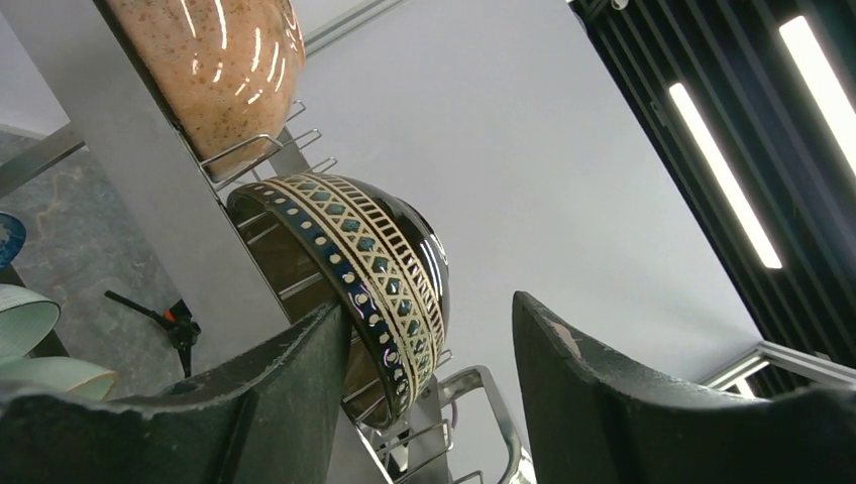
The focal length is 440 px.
Operator: Horizontally speaking, is the blue-patterned bowl at (13, 232) right of the tool tip? Write 1 for yes and 0 for no.
Robot: 0
Operator: Is the dark patterned bowl at (343, 244) at a distance of less than 2 centimetres from the tips of the gripper fingers? Write 1 for yes and 0 for no.
Robot: 0
Operator: Estimate the distance between the camera and the blue-patterned bowl at (13, 232). [cm]
Robot: ~37.4 centimetres.
